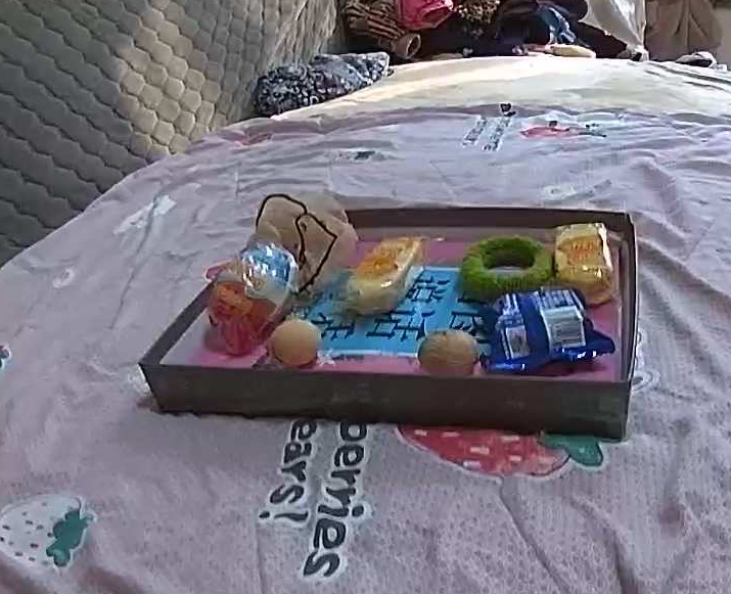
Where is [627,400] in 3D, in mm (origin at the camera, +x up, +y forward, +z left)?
(-49, 288, -129)

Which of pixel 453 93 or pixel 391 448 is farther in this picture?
pixel 453 93

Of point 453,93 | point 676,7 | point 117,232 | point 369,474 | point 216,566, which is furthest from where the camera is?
point 676,7

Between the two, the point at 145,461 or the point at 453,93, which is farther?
the point at 453,93

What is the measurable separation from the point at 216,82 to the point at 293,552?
1.189 m

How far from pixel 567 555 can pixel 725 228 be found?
0.373m

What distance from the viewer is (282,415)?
368mm

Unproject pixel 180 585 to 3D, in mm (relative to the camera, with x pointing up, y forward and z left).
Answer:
(-122, 254, 90)

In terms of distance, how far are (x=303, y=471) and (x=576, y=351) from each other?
16.3 cm

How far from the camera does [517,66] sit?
58.48 inches

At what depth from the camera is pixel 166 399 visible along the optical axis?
1.297 ft

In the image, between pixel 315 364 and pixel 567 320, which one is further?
pixel 315 364

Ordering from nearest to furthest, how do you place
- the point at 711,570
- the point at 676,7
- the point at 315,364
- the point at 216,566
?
the point at 711,570, the point at 216,566, the point at 315,364, the point at 676,7

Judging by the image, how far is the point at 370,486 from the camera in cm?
29.6

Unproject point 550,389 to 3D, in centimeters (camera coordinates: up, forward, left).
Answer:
(-4.5, 29.8, -9.1)

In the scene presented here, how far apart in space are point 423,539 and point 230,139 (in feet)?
2.790

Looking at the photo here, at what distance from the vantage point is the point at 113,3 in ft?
3.290

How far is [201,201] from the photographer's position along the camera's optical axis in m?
0.748

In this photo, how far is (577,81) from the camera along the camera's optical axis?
1243mm

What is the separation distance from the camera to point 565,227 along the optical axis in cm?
45.5

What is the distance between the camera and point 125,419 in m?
0.392

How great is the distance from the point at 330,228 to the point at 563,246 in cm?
17.9

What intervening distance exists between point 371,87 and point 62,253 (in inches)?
36.60
